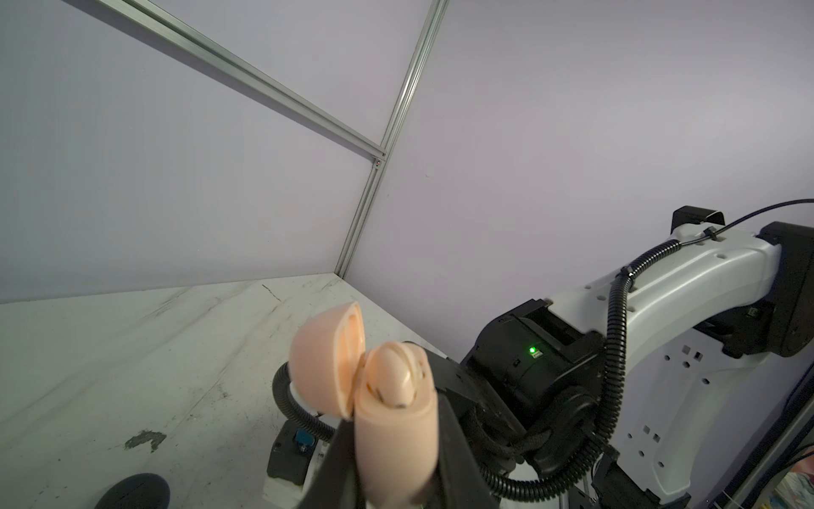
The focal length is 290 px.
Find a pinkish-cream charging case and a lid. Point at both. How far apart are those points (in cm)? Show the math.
Pinkish-cream charging case: at (374, 389), depth ≈ 7.4 cm
Lid: at (326, 352), depth ≈ 7.6 cm
Difference in the image plane ≈ 1.5 cm
Depth difference = 7.6 − 7.4 = 0.2 cm
Total distance = √(difference in the image plane² + depth difference²) = √(1.5² + 0.2²) = 1.5 cm
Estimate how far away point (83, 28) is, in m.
0.339
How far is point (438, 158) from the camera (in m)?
0.836
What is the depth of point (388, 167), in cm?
91.4
